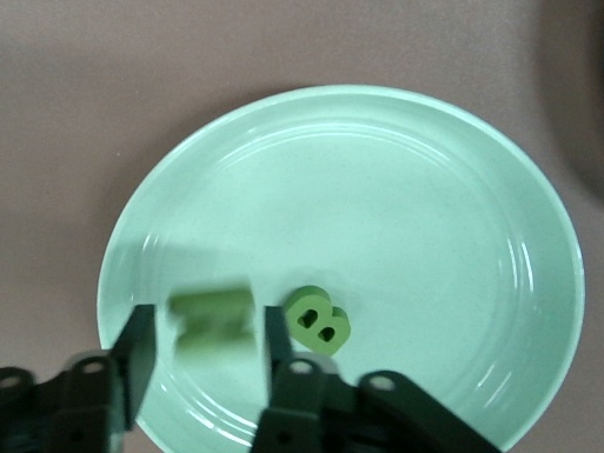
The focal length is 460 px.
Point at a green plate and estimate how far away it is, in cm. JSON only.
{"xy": [380, 197], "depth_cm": 19.5}
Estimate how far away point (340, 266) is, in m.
0.204
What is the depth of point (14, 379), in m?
0.109
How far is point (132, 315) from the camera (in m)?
0.151
